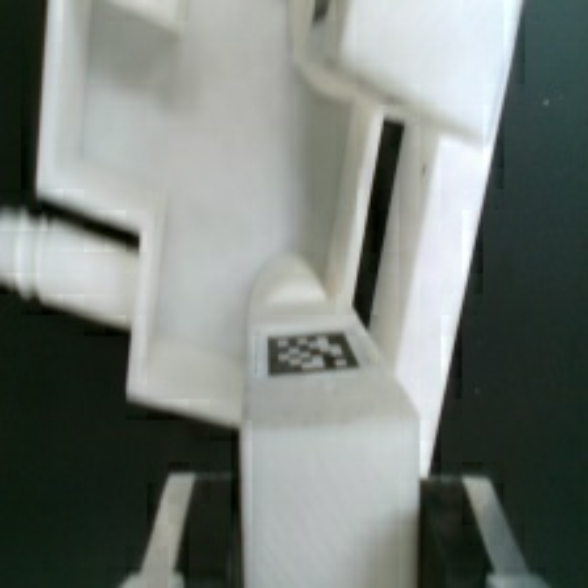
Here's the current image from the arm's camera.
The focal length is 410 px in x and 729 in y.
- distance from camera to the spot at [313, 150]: 16.1 cm.
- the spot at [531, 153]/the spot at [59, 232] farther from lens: The spot at [531, 153].
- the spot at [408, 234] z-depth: 15.1 cm.
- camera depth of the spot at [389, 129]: 16.5 cm.
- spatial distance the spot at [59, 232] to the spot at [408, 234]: 12.7 cm.
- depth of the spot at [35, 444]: 16.2 cm.
